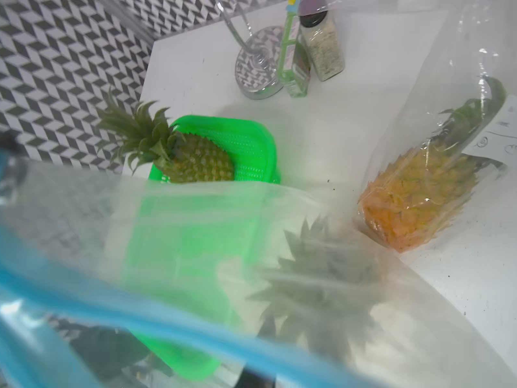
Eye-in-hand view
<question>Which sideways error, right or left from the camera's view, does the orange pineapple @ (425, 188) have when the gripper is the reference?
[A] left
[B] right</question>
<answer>[B]</answer>
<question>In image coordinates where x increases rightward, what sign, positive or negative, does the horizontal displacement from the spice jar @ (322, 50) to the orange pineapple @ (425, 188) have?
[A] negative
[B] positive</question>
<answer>[B]</answer>
